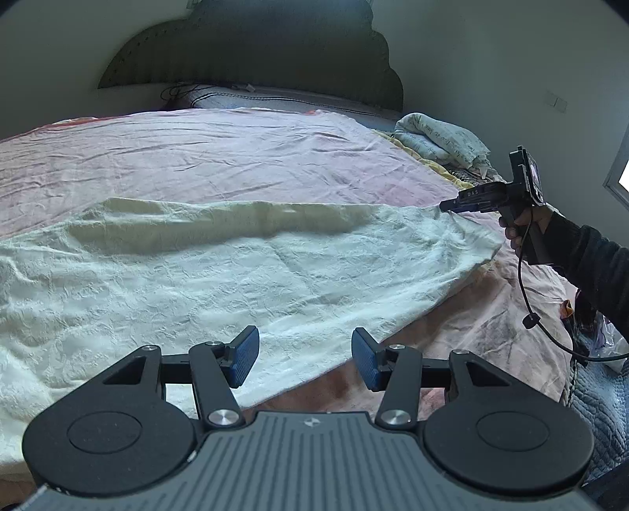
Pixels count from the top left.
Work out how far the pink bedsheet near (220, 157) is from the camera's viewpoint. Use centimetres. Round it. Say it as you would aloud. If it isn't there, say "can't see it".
Forty-six centimetres

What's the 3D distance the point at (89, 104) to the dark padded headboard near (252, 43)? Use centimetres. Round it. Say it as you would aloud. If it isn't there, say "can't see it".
Eighty-four centimetres

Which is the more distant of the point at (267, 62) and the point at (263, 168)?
The point at (267, 62)

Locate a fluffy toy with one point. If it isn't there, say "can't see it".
can't see it

